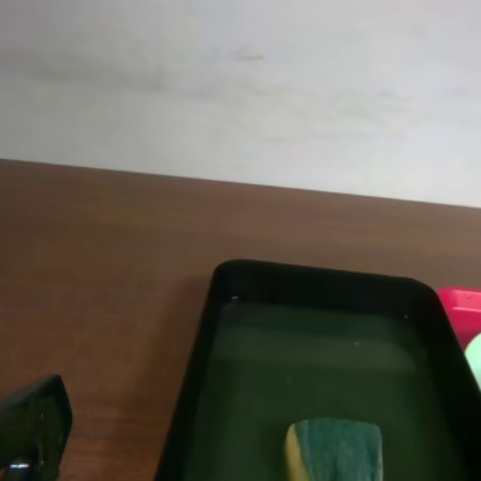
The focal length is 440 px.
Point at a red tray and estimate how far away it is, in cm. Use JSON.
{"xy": [478, 309], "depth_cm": 41.4}
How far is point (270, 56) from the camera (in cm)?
53.9
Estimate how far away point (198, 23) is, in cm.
51.9
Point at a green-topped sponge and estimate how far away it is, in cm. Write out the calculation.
Position in the image: (333, 446)
Opposite edges: (286, 449), (381, 449)
Span in the image = 381 − 286 = 95 px
True span ≈ 5.4 cm
Depth = focal length × true span / span in the image = 440 × 5.4 / 95 = 25.0 cm
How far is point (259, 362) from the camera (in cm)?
32.6
